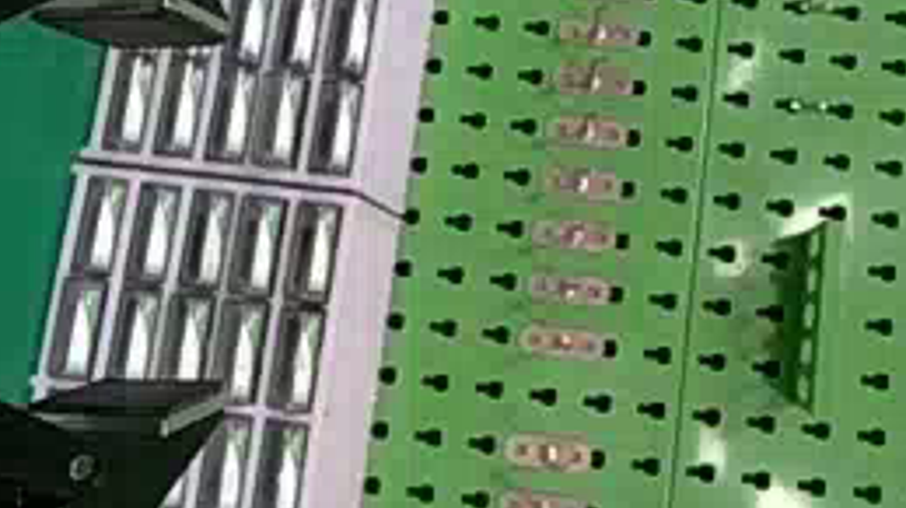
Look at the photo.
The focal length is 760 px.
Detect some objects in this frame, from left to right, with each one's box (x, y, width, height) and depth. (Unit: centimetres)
silver metal part: [504, 434, 91, 39]; 68.6 cm
silver metal part: [521, 326, 88, 35]; 69.9 cm
silver metal part: [528, 273, 84, 32]; 70.5 cm
silver metal part: [532, 221, 84, 31]; 71.2 cm
silver metal part: [549, 168, 77, 32]; 71.9 cm
silver metal part: [549, 116, 84, 35]; 72.5 cm
silver metal part: [556, 63, 77, 35]; 73.3 cm
silver metal part: [560, 21, 80, 28]; 74.0 cm

